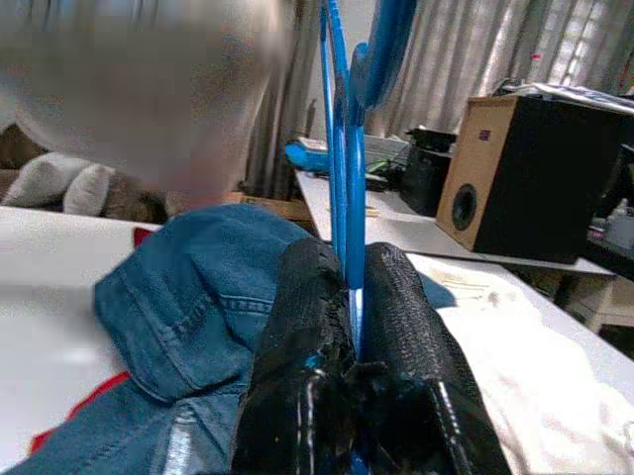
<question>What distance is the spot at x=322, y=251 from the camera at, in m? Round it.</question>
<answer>approximately 0.08 meters</answer>
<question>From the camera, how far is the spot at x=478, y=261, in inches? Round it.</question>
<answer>approximately 34 inches</answer>
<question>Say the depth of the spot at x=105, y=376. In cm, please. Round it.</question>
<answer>approximately 33 centimeters</answer>
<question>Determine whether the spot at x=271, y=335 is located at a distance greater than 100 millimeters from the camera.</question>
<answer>no</answer>
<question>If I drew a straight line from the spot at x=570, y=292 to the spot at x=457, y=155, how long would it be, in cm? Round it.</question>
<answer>approximately 44 centimeters</answer>
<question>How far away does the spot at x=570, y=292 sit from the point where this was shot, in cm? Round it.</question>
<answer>approximately 99 centimeters</answer>
